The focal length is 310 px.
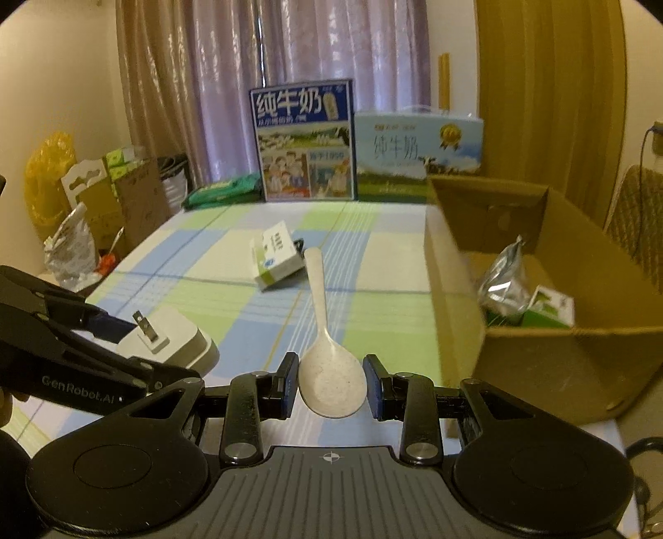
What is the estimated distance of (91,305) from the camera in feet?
0.573

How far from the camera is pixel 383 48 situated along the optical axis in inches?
45.27

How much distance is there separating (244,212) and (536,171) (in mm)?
770

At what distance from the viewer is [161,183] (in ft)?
4.495

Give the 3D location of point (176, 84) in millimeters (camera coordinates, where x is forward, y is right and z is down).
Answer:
(1340, -872, -1152)

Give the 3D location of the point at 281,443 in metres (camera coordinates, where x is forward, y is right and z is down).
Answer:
(0.248, -0.043, 0.139)

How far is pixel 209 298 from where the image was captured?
436 millimetres

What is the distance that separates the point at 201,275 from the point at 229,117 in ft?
4.540

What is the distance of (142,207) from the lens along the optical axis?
121.0 centimetres

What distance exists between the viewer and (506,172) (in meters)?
0.685

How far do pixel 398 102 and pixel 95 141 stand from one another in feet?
6.016

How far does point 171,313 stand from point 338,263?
31.3cm

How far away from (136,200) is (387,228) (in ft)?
3.836

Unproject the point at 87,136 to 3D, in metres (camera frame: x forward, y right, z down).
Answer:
(1.322, -1.510, -0.937)

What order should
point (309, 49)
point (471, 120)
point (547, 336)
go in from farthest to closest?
point (309, 49)
point (471, 120)
point (547, 336)

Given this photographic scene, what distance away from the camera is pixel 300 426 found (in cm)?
26.2

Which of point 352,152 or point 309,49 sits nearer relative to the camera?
point 352,152

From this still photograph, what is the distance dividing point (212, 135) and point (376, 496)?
6.121 ft

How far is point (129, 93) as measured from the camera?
4.559 feet

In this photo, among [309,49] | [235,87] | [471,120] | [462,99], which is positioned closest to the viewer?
[471,120]

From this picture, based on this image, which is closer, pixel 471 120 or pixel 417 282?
pixel 417 282

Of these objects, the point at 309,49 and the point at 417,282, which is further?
the point at 309,49

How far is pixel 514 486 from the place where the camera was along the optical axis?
41 millimetres
